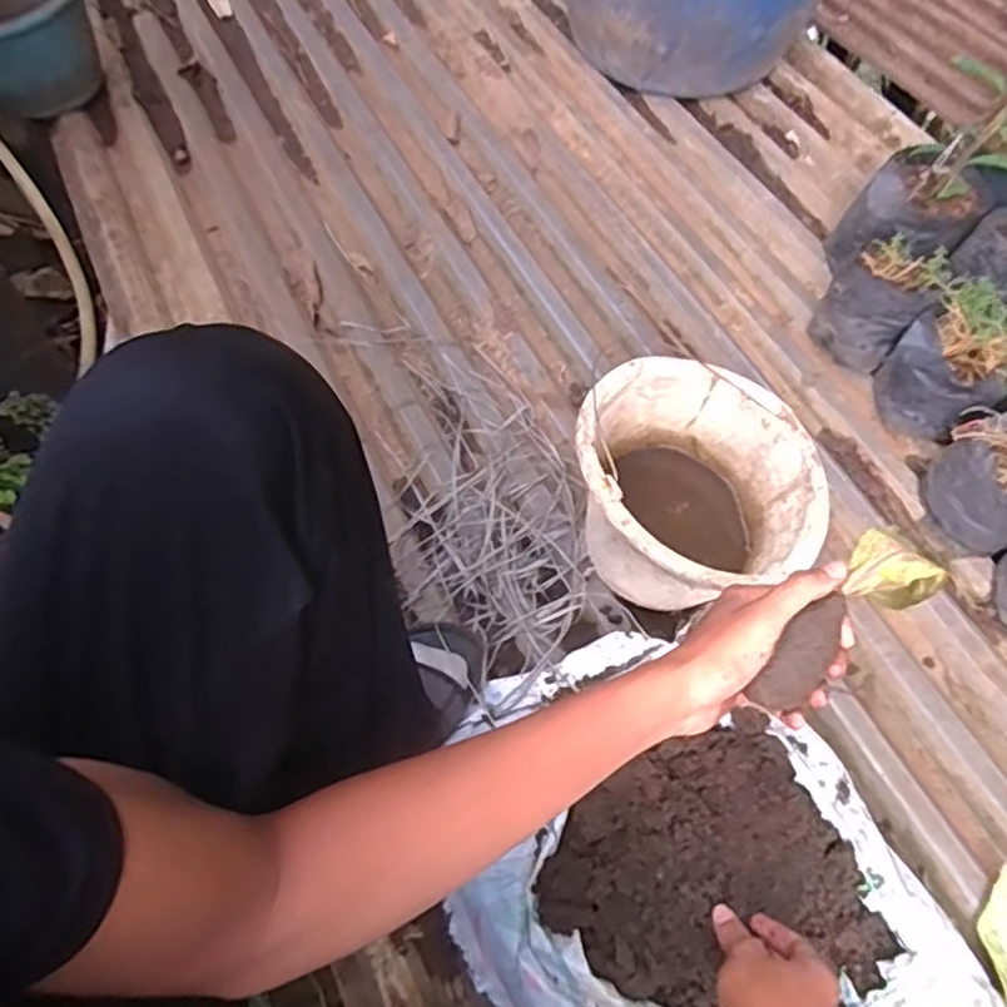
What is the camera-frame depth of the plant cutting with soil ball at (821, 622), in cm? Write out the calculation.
Edge pixels: (744, 699), (917, 552)
Actual span across the line of sight ≈ 14.0 cm
Apparent span = √((917 - 744)² + (699 - 552)²) = 227 px
Focal length ≈ 760 px
Depth = focal length · actual span / apparent span = 760 · 14.0 / 227 = 46.9 cm
